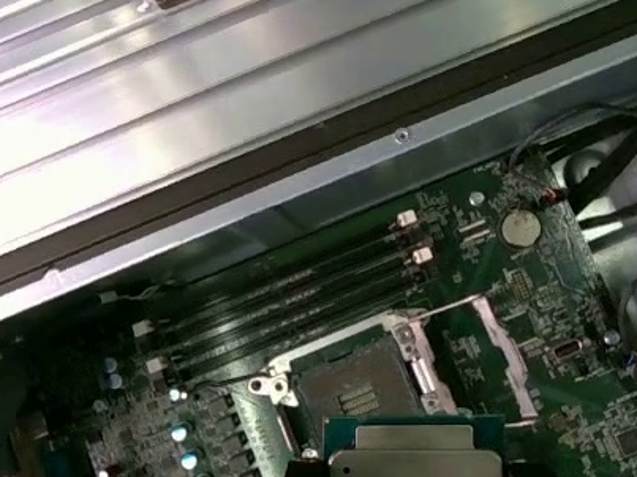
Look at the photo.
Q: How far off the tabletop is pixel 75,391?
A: It's 2.0 centimetres up.
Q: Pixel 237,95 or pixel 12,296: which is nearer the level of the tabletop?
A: Pixel 237,95 is lower.
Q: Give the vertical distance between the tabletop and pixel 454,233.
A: Its height is 1.9 centimetres.
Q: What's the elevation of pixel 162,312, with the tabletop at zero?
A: Its height is 2.3 centimetres.
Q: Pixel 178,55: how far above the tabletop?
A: It's 0.0 centimetres up.
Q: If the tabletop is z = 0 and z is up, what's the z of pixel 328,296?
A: Its height is 2.1 centimetres.
